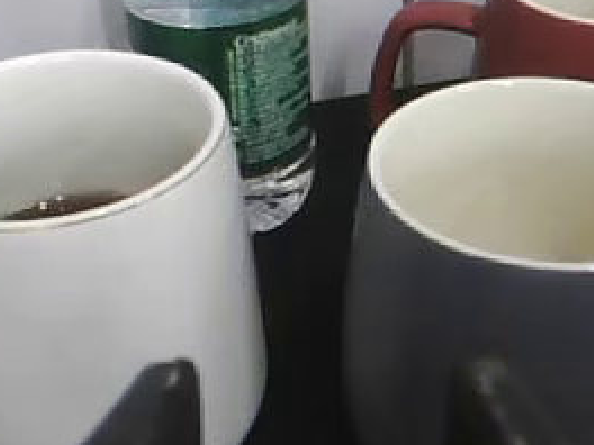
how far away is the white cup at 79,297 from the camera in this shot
Approx. 226mm.
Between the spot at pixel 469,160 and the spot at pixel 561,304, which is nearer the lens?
The spot at pixel 561,304.
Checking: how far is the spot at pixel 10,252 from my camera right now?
Approx. 217mm.
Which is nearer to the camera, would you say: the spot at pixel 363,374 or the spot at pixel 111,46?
The spot at pixel 363,374.
